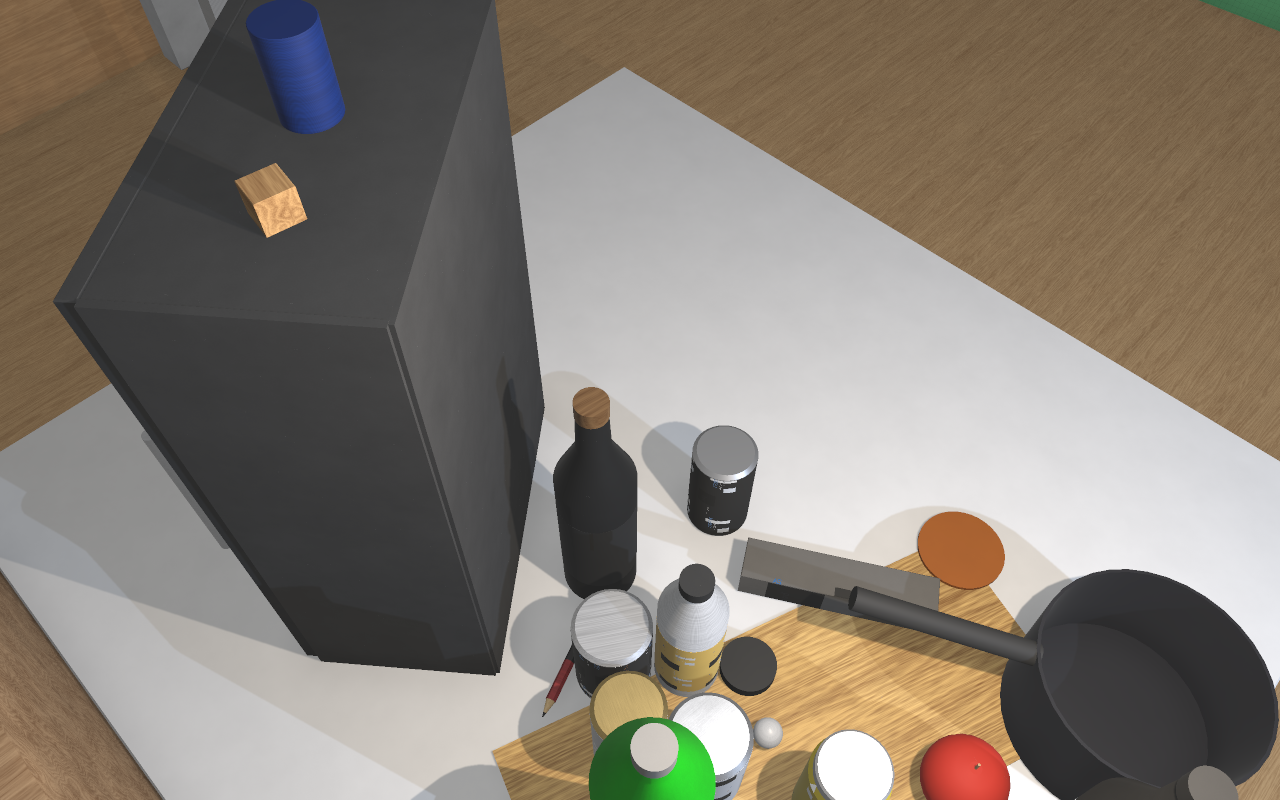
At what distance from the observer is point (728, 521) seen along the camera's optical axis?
101.9 cm

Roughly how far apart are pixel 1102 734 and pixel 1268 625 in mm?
234

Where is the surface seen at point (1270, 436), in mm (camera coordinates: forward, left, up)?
(1906, -1237, -72)

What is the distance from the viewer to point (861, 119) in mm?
2467

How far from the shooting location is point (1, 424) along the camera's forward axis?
6.227 feet

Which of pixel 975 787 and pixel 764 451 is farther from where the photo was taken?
pixel 764 451

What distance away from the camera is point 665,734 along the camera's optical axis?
0.613m

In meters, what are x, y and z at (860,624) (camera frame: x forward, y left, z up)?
(0.987, -0.224, -0.228)

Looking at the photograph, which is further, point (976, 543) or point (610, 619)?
point (976, 543)

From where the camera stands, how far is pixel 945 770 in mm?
841

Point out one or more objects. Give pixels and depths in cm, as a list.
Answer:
- bottle (596,502): 84.4 cm
- ball (768,733): 89.5 cm

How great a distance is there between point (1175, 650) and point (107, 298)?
3.149 feet

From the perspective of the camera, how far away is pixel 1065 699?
0.939 meters

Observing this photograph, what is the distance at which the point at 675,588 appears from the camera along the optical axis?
832mm

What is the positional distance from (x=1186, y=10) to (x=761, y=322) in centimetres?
231.4

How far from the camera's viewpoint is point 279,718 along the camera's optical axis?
929 millimetres

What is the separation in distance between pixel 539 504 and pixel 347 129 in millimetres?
535

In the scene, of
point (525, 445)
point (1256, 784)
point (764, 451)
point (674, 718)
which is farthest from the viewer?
point (1256, 784)
